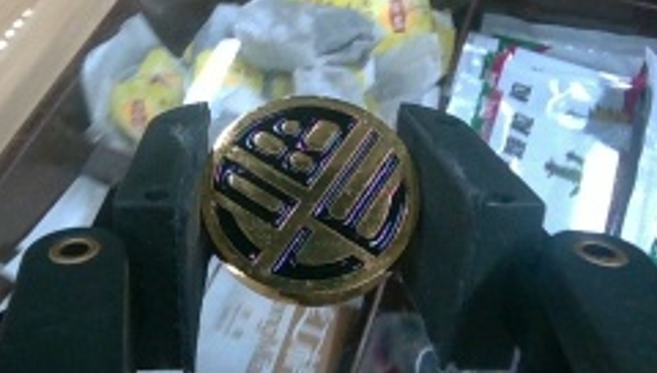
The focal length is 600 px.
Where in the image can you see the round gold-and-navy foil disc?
(310, 201)

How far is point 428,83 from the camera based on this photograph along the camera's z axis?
223mm

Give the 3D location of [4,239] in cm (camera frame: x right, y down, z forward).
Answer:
(-11.0, 1.9, 19.2)

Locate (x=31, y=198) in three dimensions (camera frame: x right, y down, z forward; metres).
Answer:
(-0.104, 0.005, 0.198)

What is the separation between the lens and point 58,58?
0.926 ft

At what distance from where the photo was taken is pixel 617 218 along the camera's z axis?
0.190 m

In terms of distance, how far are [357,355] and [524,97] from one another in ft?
0.368

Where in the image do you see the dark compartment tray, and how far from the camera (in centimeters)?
(78,100), 20.1 centimeters

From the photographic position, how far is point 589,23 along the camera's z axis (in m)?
0.242

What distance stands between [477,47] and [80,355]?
21.5cm

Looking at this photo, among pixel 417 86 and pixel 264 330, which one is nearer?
pixel 264 330

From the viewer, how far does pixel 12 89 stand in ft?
0.895

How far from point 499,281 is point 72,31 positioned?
27.9 centimetres

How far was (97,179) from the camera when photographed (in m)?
0.219

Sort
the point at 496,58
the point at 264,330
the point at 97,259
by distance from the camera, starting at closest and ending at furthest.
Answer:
1. the point at 97,259
2. the point at 264,330
3. the point at 496,58

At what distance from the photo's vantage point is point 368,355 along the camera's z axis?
0.187 metres

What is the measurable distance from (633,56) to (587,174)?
67mm

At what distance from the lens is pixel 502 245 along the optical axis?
0.076 meters

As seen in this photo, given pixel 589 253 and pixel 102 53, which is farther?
pixel 102 53
